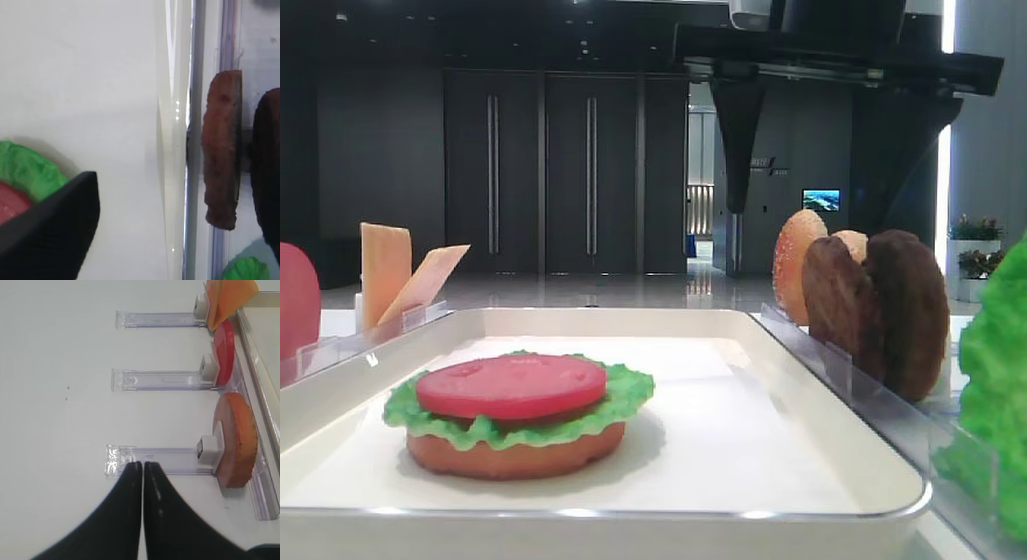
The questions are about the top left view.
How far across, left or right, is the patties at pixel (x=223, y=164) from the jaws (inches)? Right 0.8 inches.
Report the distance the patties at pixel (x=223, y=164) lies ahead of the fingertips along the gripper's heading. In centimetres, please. 1.4 centimetres.
